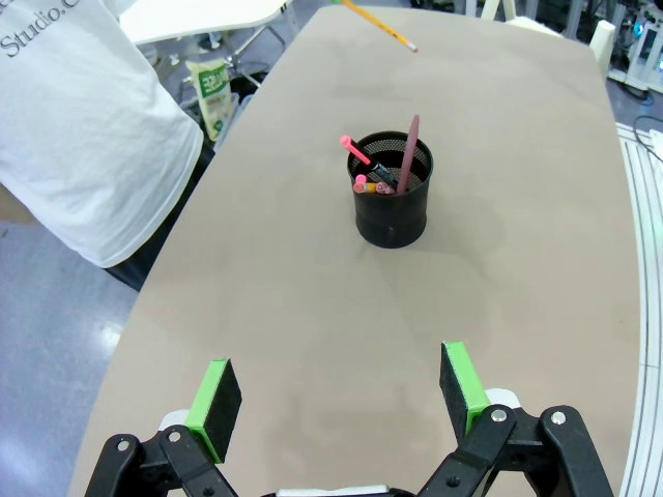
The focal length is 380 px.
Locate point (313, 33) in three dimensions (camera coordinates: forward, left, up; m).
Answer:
(0.658, 0.041, 0.450)

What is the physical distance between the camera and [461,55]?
57.0 cm

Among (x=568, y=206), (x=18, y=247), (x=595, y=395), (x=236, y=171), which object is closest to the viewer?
(x=595, y=395)

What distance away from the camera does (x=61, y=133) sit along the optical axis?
40.4 centimetres

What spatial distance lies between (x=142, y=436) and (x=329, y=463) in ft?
0.71

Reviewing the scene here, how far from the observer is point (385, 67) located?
22.56 inches

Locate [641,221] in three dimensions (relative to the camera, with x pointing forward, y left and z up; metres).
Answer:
(0.518, -0.560, 0.069)

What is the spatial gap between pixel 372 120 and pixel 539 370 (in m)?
0.39

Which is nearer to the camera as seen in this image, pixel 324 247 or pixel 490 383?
pixel 490 383

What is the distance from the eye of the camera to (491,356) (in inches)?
13.68

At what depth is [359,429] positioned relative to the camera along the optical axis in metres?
0.34

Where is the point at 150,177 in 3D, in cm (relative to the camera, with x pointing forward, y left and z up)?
(56.6, 30.5, 13.5)

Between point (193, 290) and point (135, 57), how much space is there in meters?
0.39

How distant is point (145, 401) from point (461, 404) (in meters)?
0.39

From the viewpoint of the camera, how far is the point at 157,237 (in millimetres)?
644

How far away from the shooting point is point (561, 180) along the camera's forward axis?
1.401 ft

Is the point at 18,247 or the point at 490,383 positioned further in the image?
the point at 18,247

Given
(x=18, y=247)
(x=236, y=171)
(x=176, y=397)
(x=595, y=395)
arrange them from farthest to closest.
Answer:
1. (x=18, y=247)
2. (x=236, y=171)
3. (x=176, y=397)
4. (x=595, y=395)

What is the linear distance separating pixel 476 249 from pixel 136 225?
525 millimetres

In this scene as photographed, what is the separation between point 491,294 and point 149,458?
0.36 m

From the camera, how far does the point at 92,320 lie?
5.026ft

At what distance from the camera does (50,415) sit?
52.68 inches

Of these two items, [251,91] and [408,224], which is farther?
[251,91]
